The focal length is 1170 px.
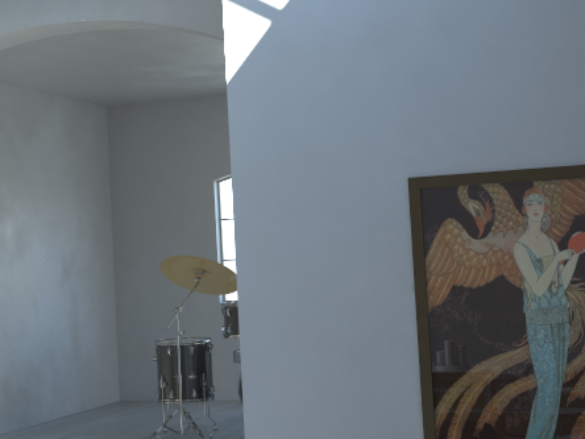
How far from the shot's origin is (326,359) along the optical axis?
425cm

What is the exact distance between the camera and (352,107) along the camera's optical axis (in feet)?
13.9

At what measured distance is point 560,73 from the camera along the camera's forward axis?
401 cm

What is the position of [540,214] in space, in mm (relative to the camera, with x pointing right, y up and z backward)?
(839, 19, -4018)

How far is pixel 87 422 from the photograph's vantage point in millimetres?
10041

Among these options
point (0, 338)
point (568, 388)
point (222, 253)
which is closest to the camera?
point (568, 388)

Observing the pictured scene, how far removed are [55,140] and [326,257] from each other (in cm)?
687

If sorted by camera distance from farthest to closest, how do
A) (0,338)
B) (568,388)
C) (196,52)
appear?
(0,338)
(196,52)
(568,388)

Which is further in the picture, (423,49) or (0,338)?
(0,338)

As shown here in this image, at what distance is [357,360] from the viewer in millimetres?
4210

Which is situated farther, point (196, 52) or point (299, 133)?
point (196, 52)

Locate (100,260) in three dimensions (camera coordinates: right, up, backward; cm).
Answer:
(-188, -40, -1138)

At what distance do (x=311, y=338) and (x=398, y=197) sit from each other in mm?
601

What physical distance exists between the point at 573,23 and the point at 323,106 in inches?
36.0

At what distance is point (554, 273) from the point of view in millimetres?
4003

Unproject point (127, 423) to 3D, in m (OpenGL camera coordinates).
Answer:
(-1.40, -1.72, -9.85)

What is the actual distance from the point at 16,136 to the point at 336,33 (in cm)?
630

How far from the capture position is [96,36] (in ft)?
26.6

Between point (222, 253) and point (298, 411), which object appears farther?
point (222, 253)

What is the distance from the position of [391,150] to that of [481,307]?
2.07 ft

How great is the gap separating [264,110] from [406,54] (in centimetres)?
56

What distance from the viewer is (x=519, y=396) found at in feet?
13.2

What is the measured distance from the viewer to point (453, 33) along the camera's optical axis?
13.5ft
